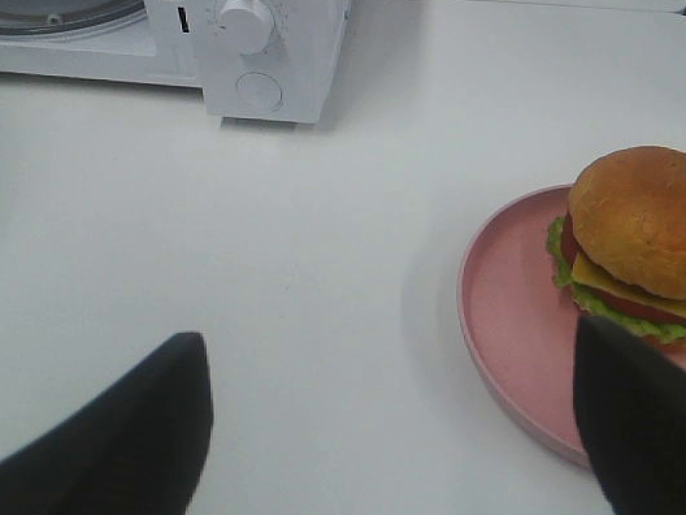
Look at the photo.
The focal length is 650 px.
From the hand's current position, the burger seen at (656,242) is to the right.
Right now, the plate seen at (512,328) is 12.1 inches from the gripper tips.
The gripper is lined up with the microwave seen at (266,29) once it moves 3.1 inches to the left and 1.1 inches up.
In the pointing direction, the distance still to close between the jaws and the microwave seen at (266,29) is 14.4 inches.
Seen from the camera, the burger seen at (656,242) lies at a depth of 14.0 inches.
